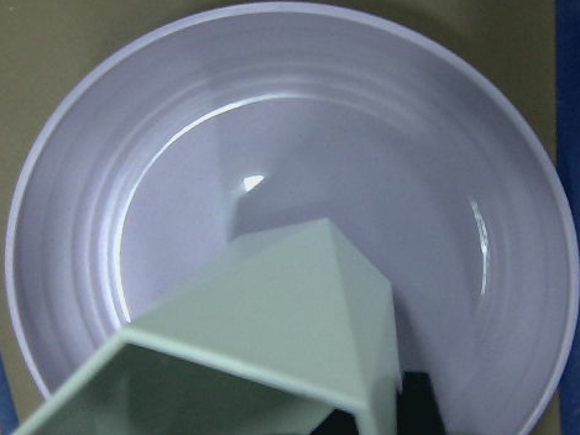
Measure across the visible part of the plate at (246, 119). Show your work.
True size ≈ 18.9 cm
Edge pixels: (20, 180), (575, 246)
Size in pixels = √((575 - 20)² + (246 - 180)²) = 559 px
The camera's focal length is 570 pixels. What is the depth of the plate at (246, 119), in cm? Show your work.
Distance from the camera = focal length · true size / size in pixels = 570 · 18.9 / 559 = 19.3 cm
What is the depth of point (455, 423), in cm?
22.9
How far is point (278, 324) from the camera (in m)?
0.159
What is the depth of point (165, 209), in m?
0.215
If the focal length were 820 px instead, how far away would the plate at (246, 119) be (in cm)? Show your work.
Distance from the camera = focal length · true size / size in pixels = 820 · 18.9 / 559 = 27.7 cm
